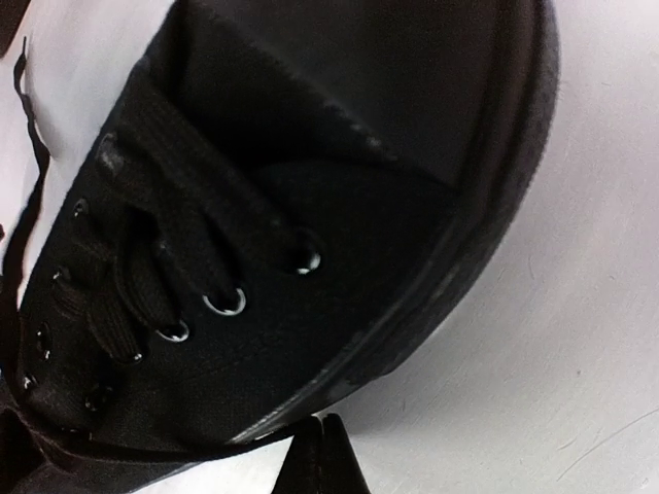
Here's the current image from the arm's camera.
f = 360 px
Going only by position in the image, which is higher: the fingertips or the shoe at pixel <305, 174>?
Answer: the shoe at pixel <305, 174>
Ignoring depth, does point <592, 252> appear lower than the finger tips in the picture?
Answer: no
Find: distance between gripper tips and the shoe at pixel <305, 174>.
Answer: 3.0 inches
